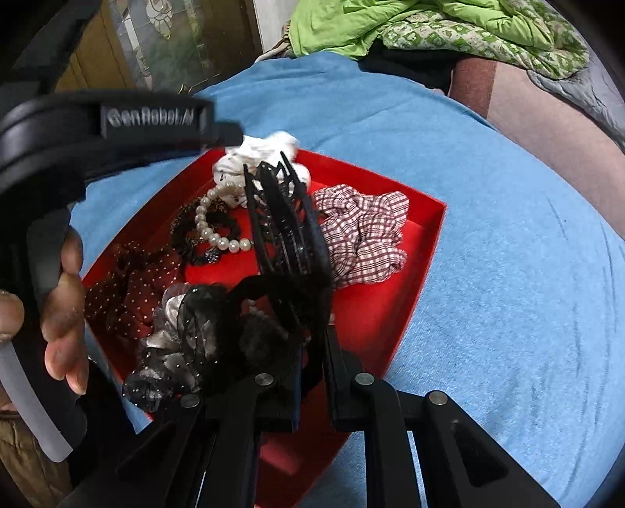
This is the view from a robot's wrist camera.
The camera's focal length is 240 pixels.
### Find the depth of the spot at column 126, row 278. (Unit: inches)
approx. 5.9 inches

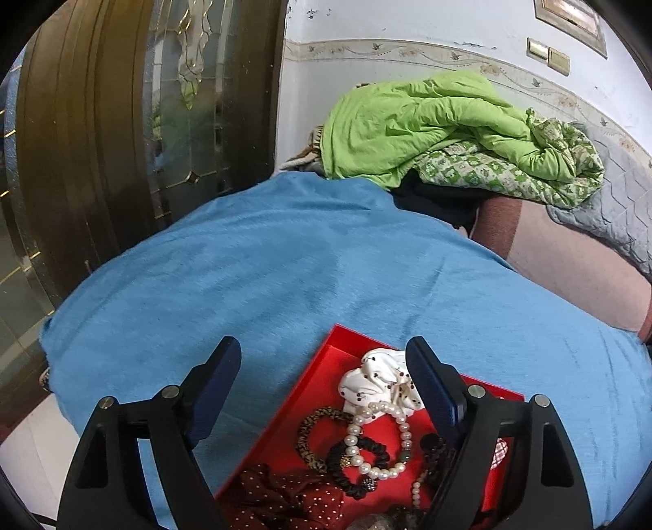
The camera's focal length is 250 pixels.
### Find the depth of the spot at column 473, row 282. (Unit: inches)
approx. 15.8 inches

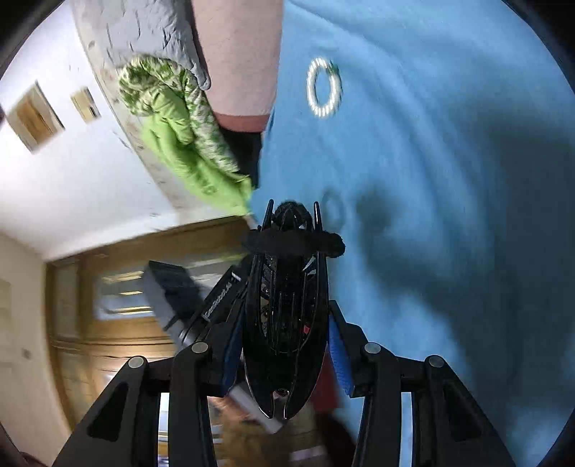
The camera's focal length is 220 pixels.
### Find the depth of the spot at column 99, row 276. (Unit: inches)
approx. 45.8 inches

